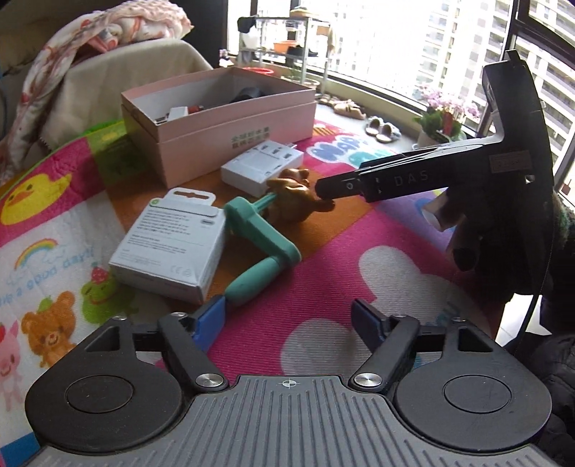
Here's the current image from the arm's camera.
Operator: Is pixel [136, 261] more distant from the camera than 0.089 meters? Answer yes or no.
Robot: yes
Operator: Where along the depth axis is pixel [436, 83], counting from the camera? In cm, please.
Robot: 167.9 centimeters or so.
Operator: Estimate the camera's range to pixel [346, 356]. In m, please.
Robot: It's about 0.143 meters away.
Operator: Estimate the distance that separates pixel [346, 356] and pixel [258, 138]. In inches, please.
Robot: Somewhere around 9.1 inches.
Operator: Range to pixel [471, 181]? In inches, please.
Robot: 5.2 inches, roughly.
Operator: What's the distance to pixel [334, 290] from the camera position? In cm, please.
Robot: About 17.5 centimeters from the camera.
